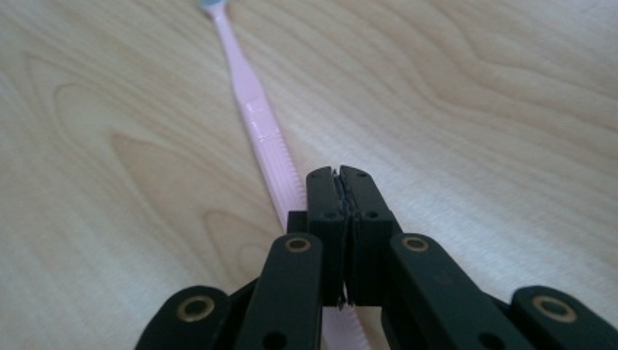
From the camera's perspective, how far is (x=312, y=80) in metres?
0.136

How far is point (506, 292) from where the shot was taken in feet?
0.349

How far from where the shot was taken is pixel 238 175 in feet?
0.419

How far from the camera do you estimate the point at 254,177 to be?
127mm

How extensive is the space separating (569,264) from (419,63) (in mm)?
92

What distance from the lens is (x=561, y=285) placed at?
0.105 metres

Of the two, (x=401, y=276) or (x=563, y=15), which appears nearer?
(x=401, y=276)

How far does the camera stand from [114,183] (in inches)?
5.20

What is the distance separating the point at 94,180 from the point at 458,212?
0.147 m

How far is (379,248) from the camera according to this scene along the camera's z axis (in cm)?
7.6

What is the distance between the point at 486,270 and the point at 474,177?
0.033 m

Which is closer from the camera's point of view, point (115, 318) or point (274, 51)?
point (115, 318)

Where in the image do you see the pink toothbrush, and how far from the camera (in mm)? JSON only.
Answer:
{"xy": [257, 121], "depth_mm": 133}

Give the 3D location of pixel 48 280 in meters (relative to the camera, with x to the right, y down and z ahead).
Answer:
(-0.102, 0.042, 0.123)

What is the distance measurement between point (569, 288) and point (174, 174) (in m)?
0.150

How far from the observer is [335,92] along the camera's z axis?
133mm

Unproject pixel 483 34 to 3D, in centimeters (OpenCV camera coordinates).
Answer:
(7.4, -6.0, 13.4)

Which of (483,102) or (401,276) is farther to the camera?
(483,102)
